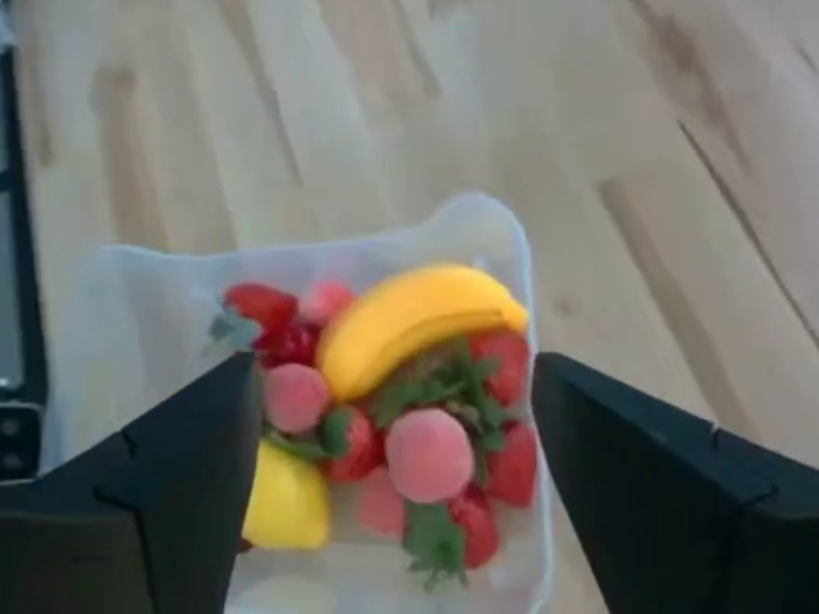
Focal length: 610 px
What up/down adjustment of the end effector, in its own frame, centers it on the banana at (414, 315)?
Down 49 mm.

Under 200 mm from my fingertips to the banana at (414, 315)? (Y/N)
Y.

